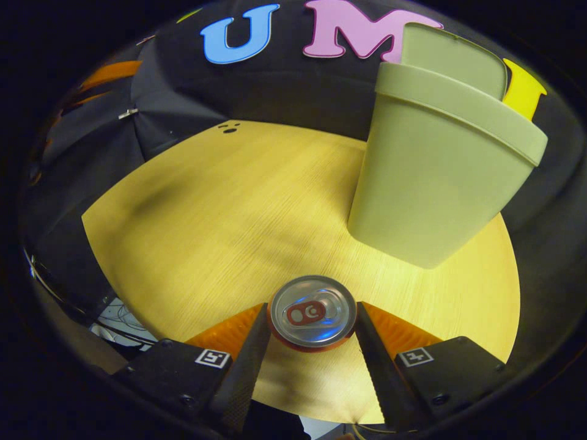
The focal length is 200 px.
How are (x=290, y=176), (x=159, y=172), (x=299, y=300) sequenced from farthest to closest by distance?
(x=159, y=172), (x=290, y=176), (x=299, y=300)

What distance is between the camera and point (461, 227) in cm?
17.0

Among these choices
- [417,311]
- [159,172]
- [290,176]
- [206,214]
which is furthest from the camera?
[159,172]

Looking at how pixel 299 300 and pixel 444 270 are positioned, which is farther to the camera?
pixel 444 270

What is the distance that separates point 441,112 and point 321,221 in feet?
0.87

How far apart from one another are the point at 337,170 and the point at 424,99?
33.2cm

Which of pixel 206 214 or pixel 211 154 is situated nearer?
pixel 206 214

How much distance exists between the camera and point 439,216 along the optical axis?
18.4 centimetres

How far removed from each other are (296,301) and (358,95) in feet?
1.87

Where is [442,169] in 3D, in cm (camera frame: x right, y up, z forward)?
(14.8, 6.0, 14.8)

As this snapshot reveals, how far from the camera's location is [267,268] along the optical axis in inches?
10.75

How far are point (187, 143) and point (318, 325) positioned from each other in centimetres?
78.0

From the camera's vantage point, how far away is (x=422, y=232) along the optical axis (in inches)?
8.47

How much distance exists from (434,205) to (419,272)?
141 mm

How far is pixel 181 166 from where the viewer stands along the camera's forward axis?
19.31 inches

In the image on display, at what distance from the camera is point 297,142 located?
1.810 ft

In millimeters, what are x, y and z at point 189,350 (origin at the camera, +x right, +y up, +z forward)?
(-54, -71, 64)

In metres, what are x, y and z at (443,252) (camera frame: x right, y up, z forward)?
(0.207, -0.050, 0.210)

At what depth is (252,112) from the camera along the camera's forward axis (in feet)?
2.13

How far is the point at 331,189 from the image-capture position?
396 millimetres

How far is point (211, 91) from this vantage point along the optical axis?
1.858 ft

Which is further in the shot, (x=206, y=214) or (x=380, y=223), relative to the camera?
(x=206, y=214)

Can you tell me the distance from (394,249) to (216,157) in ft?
1.70
